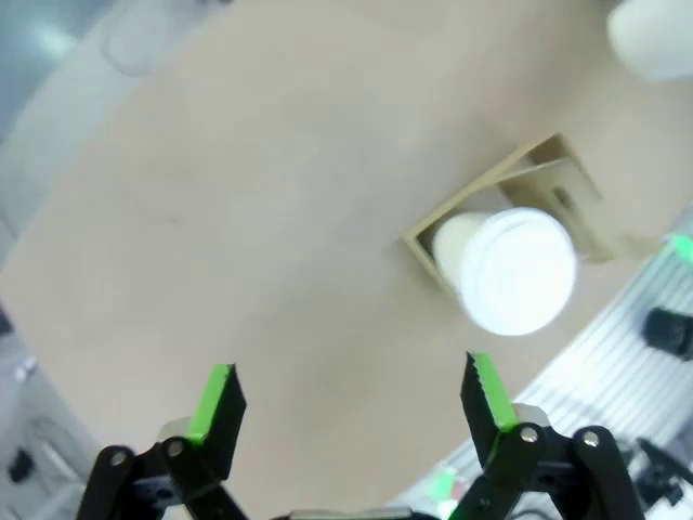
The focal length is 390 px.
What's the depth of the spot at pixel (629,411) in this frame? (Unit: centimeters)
59.0 centimeters
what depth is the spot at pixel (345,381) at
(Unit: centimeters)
43.9 centimeters
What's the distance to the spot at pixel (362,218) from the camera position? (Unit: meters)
0.426 meters
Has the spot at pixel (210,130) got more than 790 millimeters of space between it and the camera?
no
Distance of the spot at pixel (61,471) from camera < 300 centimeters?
yes
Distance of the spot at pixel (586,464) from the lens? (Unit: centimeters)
7.9 centimeters
